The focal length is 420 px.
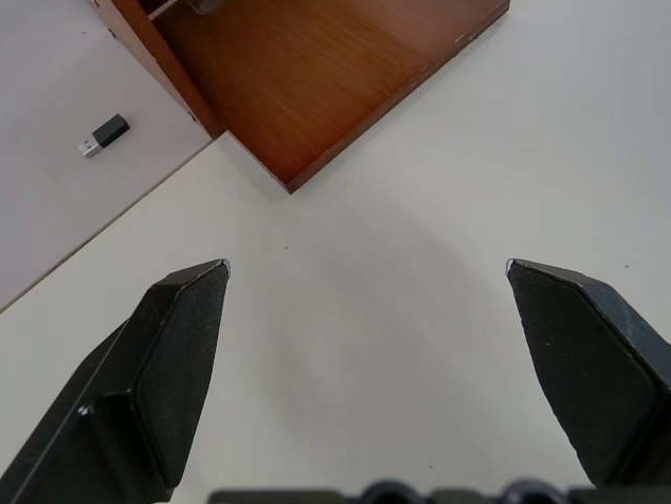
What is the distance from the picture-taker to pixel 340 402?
15.6 centimetres

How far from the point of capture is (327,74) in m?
0.229

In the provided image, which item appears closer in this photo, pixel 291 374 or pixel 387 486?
pixel 387 486

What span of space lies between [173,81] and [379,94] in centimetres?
10.6

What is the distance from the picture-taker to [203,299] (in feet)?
0.280

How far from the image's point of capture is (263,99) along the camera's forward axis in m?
0.232

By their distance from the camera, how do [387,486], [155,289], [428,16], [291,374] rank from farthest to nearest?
[428,16], [291,374], [155,289], [387,486]

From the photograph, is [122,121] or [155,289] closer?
[155,289]

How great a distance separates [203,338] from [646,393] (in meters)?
0.076

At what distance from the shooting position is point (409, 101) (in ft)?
0.714

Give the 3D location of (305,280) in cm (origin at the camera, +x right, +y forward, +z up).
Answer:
(-1.3, 18.5, -1.2)

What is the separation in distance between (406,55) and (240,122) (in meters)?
0.096

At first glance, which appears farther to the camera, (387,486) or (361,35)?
(361,35)

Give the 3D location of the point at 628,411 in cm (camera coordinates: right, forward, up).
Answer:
(4.5, 6.3, -2.5)

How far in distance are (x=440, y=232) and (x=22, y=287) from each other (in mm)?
222

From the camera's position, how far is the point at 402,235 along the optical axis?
185mm

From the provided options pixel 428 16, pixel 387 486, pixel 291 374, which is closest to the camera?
pixel 387 486

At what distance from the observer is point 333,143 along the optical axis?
21.1 cm

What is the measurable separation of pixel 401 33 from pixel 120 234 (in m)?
0.189

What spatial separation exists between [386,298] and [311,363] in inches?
1.59

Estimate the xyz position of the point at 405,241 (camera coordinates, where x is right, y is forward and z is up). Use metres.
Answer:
(0.031, 0.183, 0.004)

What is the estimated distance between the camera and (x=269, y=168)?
0.213m

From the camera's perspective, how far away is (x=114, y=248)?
22.2 centimetres
